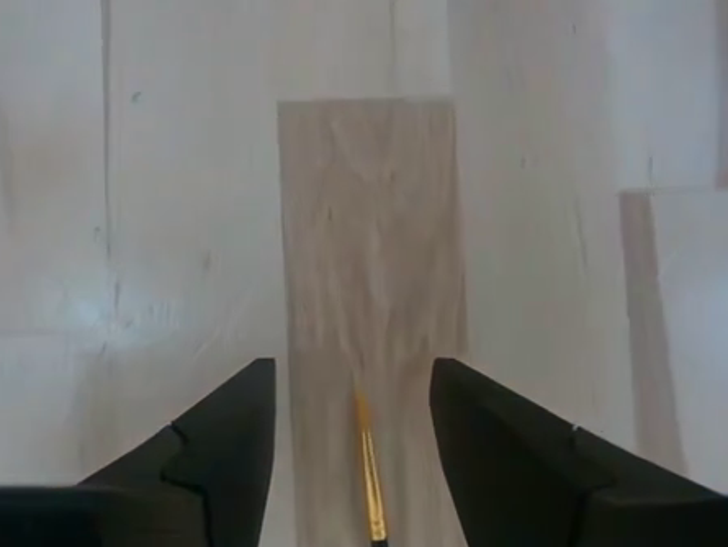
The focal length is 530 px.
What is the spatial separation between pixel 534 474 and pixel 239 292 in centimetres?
8.3

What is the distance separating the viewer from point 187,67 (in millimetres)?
132

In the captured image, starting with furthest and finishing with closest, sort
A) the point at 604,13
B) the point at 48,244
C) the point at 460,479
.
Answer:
1. the point at 604,13
2. the point at 48,244
3. the point at 460,479

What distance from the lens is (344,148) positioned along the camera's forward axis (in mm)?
137

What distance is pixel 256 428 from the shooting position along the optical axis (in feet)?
0.251

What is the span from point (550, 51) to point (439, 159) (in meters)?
0.043

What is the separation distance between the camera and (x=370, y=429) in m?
0.133

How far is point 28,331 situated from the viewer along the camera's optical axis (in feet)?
0.399

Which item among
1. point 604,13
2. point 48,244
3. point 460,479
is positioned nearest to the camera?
point 460,479

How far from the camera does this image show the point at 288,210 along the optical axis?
134 mm

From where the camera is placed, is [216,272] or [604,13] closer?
[216,272]

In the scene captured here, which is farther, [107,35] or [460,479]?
[107,35]

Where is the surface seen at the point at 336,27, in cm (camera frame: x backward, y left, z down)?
(-13.9, 0.8, -6.4)

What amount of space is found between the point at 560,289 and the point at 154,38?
0.123m

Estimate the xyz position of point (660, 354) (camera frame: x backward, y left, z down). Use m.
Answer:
(-0.146, -0.078, 0.022)

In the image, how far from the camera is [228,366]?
129 millimetres

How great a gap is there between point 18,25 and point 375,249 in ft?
0.349

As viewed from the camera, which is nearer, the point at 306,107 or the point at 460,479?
the point at 460,479

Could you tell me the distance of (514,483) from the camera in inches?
2.93

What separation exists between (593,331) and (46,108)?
0.495 feet

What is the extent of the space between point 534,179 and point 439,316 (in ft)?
0.146

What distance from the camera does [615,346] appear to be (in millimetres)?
144

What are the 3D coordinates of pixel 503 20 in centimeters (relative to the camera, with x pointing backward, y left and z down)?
(-14.6, -3.7, -6.7)
